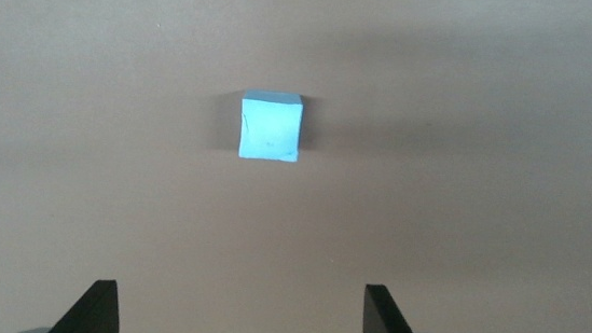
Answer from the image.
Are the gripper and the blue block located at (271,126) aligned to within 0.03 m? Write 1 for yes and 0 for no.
0
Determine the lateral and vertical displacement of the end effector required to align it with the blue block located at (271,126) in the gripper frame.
Shift 1.3 cm to the right and 6.3 cm up.
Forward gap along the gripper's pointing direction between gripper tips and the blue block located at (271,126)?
The blue block located at (271,126): 26.2 cm.
